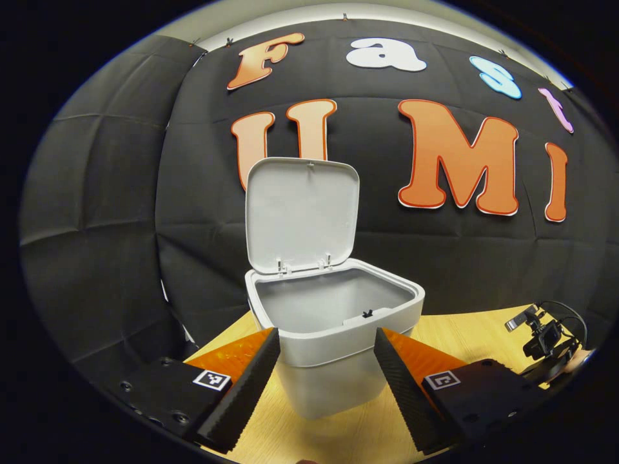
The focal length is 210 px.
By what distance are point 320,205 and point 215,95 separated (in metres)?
0.67

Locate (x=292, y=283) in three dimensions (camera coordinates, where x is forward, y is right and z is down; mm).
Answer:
(346, -30, 100)

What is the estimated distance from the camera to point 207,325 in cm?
69.2

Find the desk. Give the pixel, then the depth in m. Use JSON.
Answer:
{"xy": [468, 325], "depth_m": 0.420}

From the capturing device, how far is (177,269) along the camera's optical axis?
641 millimetres

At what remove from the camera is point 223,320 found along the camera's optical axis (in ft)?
2.28

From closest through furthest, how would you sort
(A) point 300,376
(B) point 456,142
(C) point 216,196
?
(A) point 300,376, (B) point 456,142, (C) point 216,196

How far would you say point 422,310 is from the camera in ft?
1.70

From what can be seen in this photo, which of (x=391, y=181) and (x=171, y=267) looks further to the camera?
(x=171, y=267)

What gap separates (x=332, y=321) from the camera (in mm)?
422

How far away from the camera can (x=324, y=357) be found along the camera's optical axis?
0.16 metres

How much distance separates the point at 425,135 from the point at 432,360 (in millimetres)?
505

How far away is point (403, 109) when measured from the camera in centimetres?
38.5

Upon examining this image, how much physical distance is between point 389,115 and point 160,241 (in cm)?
85.1

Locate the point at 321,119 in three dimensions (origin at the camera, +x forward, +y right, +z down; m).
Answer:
(0.450, 0.024, -0.323)

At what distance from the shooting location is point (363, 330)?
177 millimetres

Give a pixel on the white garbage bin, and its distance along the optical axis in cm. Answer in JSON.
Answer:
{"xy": [333, 361], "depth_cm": 17.0}

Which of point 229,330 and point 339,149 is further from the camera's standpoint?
point 229,330

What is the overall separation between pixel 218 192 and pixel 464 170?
699mm
